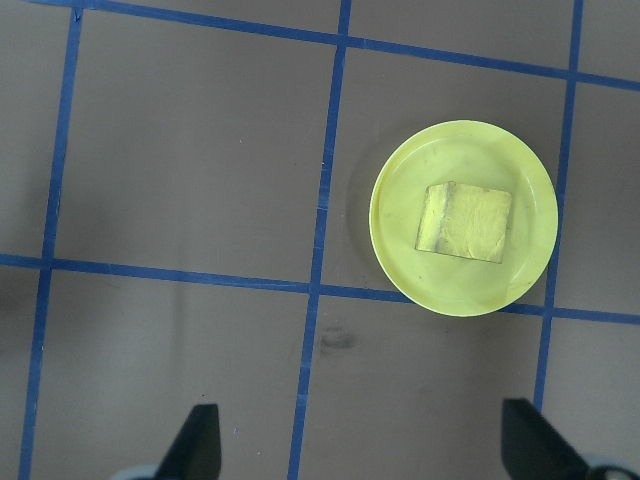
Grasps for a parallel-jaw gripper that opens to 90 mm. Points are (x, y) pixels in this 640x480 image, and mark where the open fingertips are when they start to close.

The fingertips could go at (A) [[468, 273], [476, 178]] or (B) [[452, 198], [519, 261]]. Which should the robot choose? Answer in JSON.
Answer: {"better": "A", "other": "finger_hits_object"}

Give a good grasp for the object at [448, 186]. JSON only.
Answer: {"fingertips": [[454, 267], [468, 180]]}

